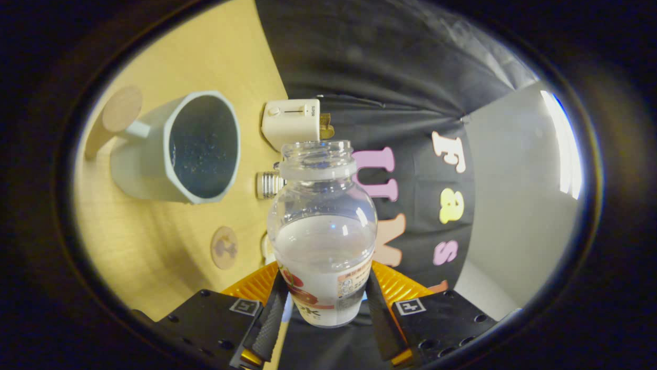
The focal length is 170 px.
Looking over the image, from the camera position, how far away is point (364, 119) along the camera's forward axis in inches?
38.22

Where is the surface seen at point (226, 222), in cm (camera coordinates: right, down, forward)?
(-17.1, 6.9, 24.5)

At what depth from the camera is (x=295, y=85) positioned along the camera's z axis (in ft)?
2.66

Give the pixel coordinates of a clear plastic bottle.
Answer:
(322,228)

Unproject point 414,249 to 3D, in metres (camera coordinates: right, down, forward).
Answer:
(0.506, 0.427, 0.862)

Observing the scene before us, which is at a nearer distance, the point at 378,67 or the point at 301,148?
the point at 301,148

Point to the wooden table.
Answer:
(143,250)

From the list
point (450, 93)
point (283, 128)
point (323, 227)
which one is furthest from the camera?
point (450, 93)

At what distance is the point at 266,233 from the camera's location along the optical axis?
43.8 centimetres

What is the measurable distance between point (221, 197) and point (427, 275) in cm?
124.2

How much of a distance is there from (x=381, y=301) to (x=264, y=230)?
41.1 centimetres

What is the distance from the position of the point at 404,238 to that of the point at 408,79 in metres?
1.05

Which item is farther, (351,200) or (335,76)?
(335,76)

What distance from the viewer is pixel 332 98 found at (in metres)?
0.93

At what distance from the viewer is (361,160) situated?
0.92m

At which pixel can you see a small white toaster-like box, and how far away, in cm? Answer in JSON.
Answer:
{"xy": [293, 122], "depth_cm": 41.3}

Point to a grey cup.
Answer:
(174, 147)

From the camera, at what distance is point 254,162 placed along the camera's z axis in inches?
15.91

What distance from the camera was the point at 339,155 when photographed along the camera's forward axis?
0.09 metres

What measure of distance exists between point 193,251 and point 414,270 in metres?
1.10

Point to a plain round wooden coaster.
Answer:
[121, 107]

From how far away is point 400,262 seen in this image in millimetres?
834
